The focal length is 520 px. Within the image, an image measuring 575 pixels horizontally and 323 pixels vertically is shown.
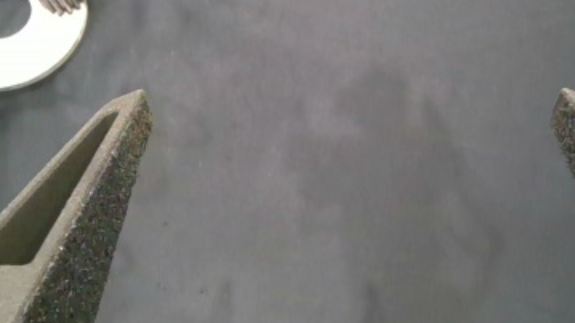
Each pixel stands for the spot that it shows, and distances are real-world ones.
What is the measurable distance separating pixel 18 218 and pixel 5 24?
42.9cm

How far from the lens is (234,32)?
44.9cm

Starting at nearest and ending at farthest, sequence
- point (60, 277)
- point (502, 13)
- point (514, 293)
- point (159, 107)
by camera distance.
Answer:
point (60, 277) < point (514, 293) < point (159, 107) < point (502, 13)

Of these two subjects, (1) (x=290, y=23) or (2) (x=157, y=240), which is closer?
(2) (x=157, y=240)

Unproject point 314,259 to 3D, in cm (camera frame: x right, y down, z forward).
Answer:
(2.1, 7.4, 39.8)

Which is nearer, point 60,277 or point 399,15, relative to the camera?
point 60,277

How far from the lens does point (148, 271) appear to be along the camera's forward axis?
0.395 meters

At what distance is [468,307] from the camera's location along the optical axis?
39.0cm

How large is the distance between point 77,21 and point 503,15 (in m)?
0.376

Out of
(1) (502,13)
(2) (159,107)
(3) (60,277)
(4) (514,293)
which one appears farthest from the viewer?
(1) (502,13)

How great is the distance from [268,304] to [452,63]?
25.3cm

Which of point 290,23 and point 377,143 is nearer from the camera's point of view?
point 377,143

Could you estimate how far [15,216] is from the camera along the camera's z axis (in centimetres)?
8.8

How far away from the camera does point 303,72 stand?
0.440 m

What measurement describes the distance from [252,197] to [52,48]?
212 millimetres

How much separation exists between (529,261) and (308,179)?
182mm

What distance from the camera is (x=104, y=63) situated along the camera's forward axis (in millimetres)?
440

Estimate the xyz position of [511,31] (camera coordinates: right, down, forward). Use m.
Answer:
(0.201, -0.117, 0.453)

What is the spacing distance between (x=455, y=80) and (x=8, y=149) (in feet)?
1.218

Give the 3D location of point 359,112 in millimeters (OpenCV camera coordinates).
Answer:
(60, -41, 430)

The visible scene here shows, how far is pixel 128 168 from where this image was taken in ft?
0.377

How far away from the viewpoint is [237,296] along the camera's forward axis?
1.281ft

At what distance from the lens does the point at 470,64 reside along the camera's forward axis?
0.443m
